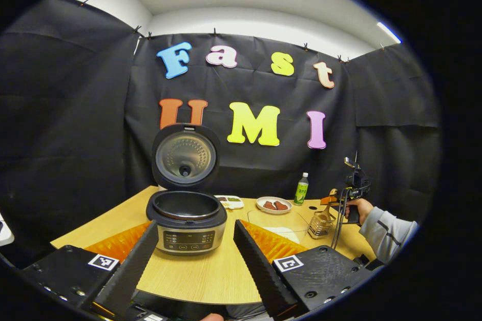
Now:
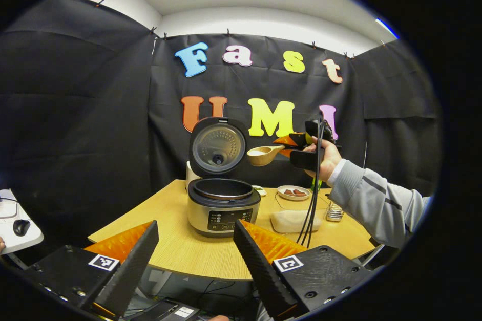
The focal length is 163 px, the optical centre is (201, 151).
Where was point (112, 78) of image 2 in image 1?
[89, 78]
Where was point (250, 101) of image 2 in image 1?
[232, 105]
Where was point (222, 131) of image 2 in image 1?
[188, 139]
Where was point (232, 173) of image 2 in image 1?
[202, 185]
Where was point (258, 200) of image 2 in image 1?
[223, 221]
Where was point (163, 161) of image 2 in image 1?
[139, 166]
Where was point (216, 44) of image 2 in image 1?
[201, 44]
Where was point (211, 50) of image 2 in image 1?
[195, 50]
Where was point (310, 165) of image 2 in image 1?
moved
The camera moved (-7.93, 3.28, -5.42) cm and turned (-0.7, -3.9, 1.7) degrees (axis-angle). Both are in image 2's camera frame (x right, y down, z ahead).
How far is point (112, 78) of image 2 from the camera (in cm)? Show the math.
In image 1: (89, 78)
Lens distortion: too large to triangulate
Depth by eye ≈ 77.7 cm
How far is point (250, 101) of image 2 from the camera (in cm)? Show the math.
In image 1: (232, 105)
Lens distortion: too large to triangulate
Depth by eye ≈ 101.4 cm
